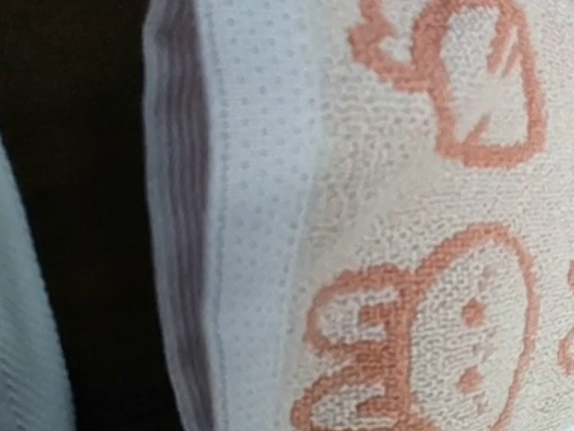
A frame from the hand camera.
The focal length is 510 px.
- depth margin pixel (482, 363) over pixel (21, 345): 3.3 centimetres.
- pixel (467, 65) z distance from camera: 9.6 centimetres.
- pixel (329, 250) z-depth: 9.1 centimetres.
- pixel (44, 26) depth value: 7.5 centimetres.
